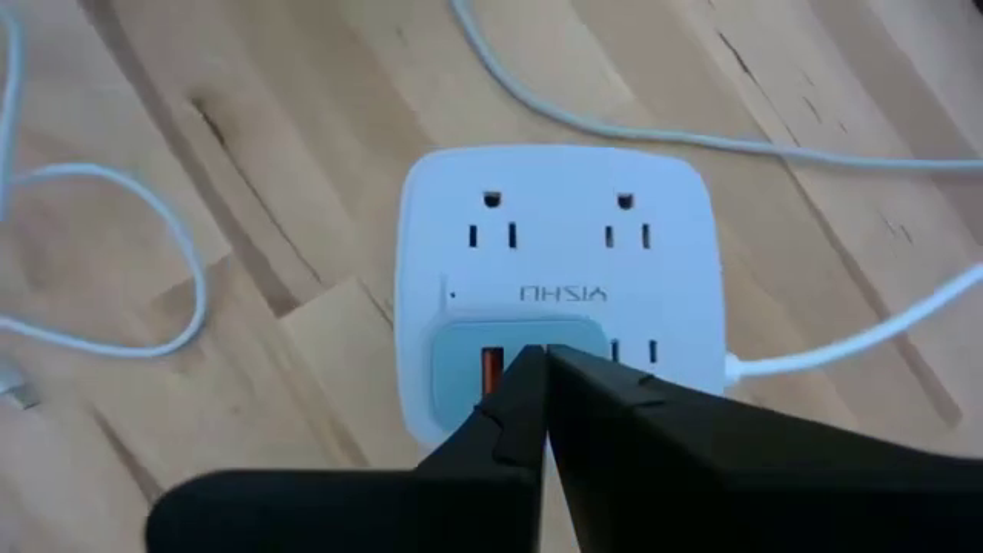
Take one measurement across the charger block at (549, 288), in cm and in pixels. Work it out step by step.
Real span ≈ 10.7 cm
Edges: (394, 300), (721, 275)
Span in the image = sqrt((721 - 394)^2 + (300 - 275)^2) = 328 px
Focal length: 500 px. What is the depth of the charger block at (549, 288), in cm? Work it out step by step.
Depth = focal length * real span / span in the image = 500 * 10.7 / 328 = 16.3 cm
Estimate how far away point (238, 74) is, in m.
0.201
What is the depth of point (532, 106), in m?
0.212
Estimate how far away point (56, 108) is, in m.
0.191
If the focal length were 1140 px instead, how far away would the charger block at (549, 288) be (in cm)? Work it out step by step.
Depth = focal length * real span / span in the image = 1140 * 10.7 / 328 = 37.2 cm
